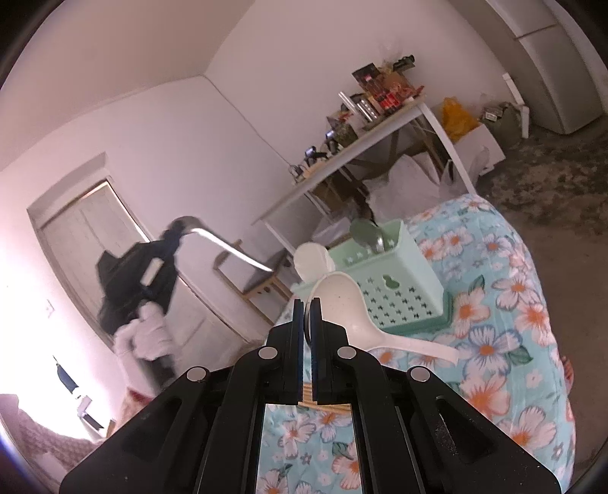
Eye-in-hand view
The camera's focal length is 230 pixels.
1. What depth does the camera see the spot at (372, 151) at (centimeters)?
187.3 cm
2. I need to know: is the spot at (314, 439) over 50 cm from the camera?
no
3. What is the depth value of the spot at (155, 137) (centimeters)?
163.8 cm
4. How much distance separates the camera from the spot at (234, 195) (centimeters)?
202.1 cm
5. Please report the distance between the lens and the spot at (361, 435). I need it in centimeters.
4.8 cm
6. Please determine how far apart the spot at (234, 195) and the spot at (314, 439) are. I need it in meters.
2.062 m
